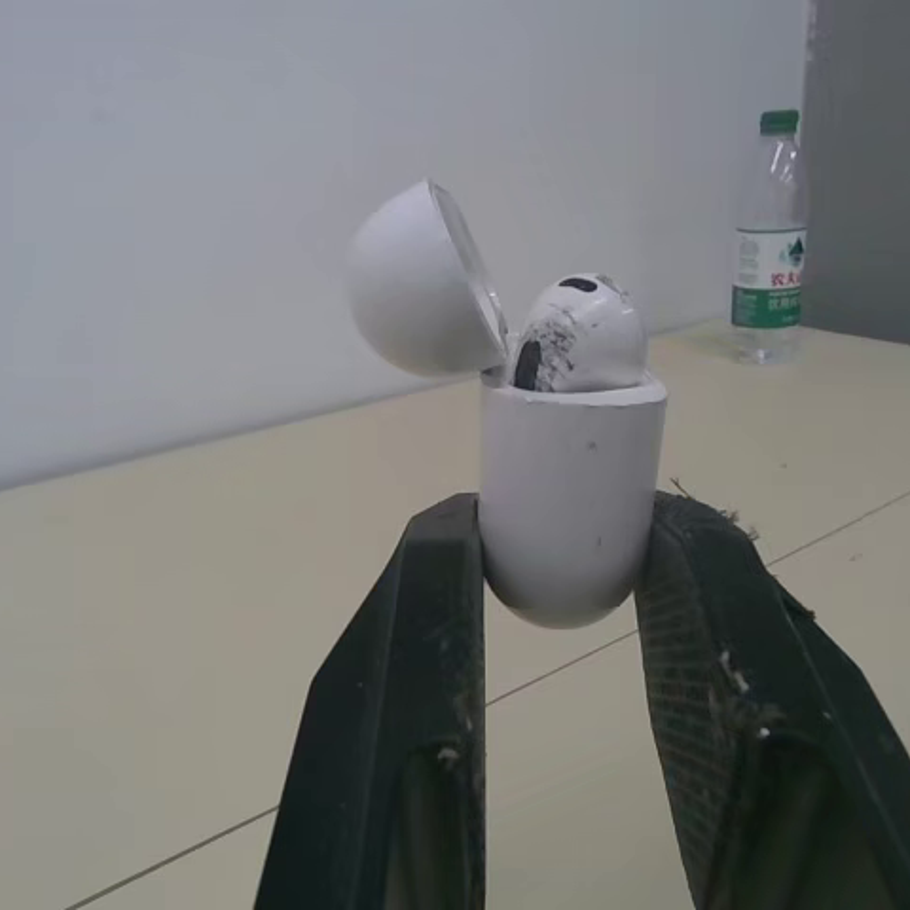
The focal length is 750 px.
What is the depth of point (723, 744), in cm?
6.2
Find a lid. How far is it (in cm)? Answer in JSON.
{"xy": [425, 302], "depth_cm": 7.4}
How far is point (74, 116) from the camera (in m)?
0.524
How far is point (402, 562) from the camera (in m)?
0.077
